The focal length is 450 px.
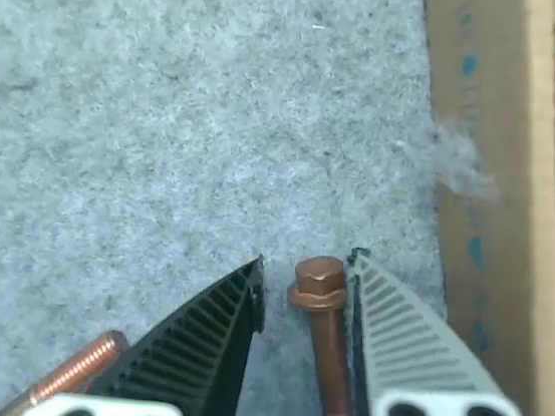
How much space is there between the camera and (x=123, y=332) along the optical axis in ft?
0.470

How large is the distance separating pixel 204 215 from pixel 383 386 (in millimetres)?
77

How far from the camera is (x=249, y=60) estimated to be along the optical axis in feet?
0.444

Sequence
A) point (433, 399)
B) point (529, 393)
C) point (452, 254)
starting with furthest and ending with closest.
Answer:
point (452, 254), point (529, 393), point (433, 399)

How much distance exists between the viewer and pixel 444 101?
12.6cm

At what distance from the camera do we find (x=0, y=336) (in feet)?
0.467

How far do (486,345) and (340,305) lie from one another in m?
0.038

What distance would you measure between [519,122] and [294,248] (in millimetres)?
73

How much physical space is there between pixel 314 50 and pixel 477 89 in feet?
0.165

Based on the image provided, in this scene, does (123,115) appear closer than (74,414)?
No

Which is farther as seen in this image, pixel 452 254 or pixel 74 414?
pixel 452 254

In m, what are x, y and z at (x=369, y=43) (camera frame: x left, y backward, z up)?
(-0.028, -0.136, 0.049)

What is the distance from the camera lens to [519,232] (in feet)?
0.311

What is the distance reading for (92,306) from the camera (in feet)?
0.466

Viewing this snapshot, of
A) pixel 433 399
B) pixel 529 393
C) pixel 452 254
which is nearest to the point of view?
pixel 433 399

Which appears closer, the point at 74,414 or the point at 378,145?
the point at 74,414

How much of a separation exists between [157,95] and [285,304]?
7.5 cm

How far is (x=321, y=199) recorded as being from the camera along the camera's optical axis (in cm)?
14.0

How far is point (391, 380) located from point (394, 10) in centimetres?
10.5

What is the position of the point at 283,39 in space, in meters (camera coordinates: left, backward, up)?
(-0.002, -0.135, 0.050)

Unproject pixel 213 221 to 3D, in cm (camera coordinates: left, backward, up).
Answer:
(2.0, -14.0, -0.4)

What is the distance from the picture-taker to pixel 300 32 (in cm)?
13.5

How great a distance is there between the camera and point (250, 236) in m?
0.141
